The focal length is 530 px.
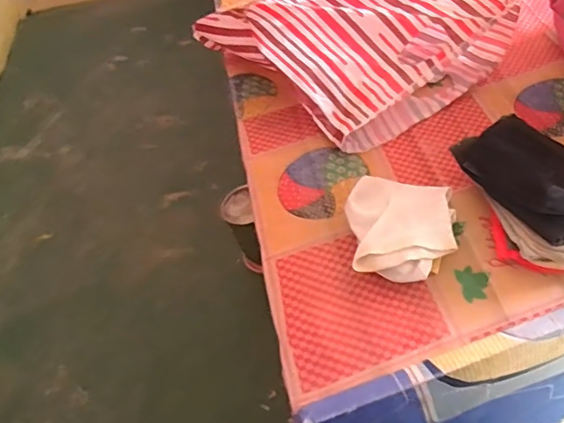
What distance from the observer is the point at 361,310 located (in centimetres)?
53.4

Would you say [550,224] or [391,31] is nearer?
[550,224]

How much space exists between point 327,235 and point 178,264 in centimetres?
71.5

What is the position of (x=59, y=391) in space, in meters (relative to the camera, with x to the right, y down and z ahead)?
(-0.399, 0.335, 1.170)

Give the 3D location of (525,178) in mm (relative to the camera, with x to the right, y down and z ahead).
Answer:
(234, -31, 477)

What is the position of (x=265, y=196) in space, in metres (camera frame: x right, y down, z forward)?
(-0.014, -0.019, 0.652)

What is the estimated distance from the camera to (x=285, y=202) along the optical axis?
2.098ft

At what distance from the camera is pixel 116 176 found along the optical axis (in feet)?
4.632

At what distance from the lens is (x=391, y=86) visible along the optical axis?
2.171ft

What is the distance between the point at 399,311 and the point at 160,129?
43.33 inches

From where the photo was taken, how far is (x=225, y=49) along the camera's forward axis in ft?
2.759

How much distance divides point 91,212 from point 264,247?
89.9cm

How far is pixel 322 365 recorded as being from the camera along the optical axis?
0.511 m

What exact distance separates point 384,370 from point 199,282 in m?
0.769

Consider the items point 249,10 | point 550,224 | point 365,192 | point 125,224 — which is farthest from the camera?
point 125,224

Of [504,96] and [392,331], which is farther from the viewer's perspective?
[504,96]

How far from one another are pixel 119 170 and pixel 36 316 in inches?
14.37

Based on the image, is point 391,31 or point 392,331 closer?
point 392,331

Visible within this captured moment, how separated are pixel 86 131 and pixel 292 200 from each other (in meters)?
1.071

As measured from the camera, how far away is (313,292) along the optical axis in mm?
562

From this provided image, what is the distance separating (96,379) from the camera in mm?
1161

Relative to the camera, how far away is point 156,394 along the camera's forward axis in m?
1.111

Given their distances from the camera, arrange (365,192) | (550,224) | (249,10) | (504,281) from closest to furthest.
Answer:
(550,224)
(504,281)
(365,192)
(249,10)
